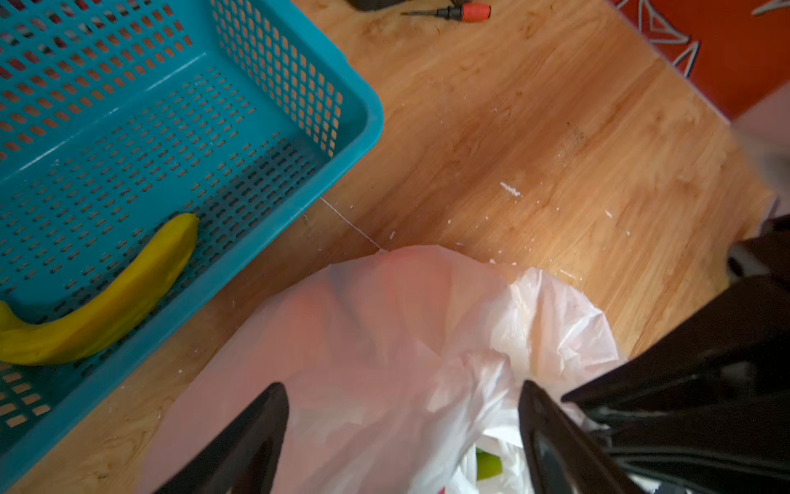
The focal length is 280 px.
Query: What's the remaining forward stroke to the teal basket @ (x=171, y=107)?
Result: About 251 millimetres along the axis.
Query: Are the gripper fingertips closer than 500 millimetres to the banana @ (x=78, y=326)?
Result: yes
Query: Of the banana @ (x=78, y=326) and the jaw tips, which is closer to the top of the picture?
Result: The banana @ (x=78, y=326) is closer to the top edge than the jaw tips.
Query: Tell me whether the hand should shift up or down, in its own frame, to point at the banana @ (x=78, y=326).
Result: In the tool frame, pointing straight at the banana @ (x=78, y=326) requires the gripper to move down.
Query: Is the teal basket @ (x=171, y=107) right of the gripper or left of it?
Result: The teal basket @ (x=171, y=107)? left.
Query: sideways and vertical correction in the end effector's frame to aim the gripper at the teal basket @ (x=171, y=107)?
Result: It's 233 millimetres to the left and 72 millimetres up in the gripper's frame.
